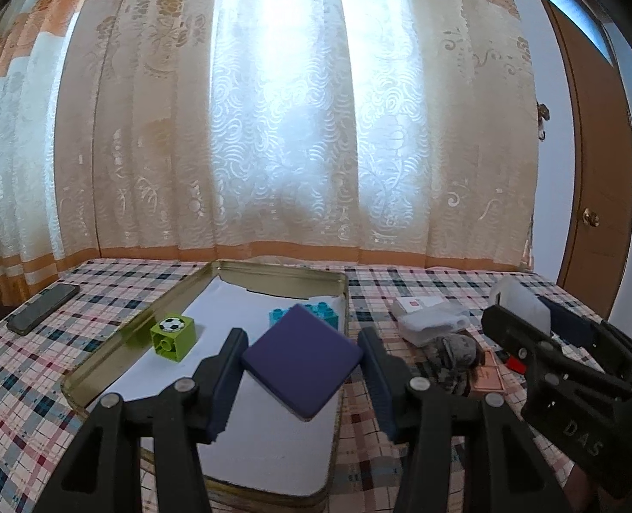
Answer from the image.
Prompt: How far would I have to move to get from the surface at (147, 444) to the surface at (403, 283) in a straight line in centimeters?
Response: 43.9 centimetres

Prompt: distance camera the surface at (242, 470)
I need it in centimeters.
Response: 12.5 centimetres

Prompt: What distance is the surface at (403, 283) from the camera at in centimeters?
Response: 45.3 centimetres

